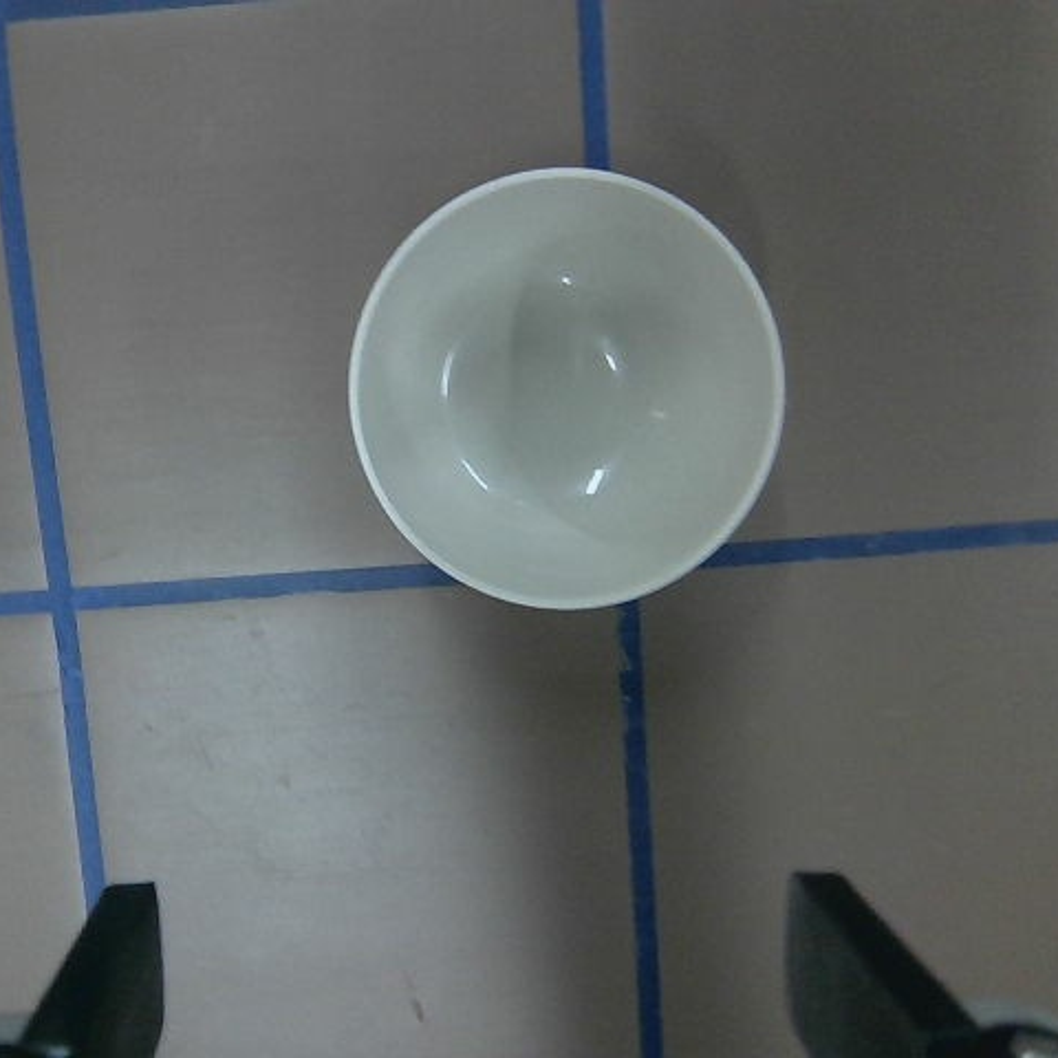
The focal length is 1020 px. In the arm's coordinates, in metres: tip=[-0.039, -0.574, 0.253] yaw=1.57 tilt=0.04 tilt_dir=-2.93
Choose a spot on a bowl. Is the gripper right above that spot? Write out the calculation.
Bowl: at (565, 384)
Spot straight below the gripper: (427, 619)
Gap right in the image: about 0.059 m
Gap up in the image: about 0.099 m
Image right, in the arm's axes = (cos(yaw), sin(yaw)) = (cos(1.57), sin(1.57)) = (0.001, 1.000)
Image up, in the arm's axes = (-sin(yaw), cos(yaw)) = (-1.000, 0.001)
Move = gap right * image right + gap up * image up = 0.059 * (0.001, 1.000) + 0.099 * (-1.000, 0.001) = (-0.099, 0.059) m
Target = tip + move = (-0.039, -0.574) + (-0.099, 0.059) = (-0.138, -0.515) m
Length of the move = sqrt((-0.099)^2 + 0.059^2) = 0.115 m
Lined up (within 0.02 m)? 0.115 >= 0.02, so no
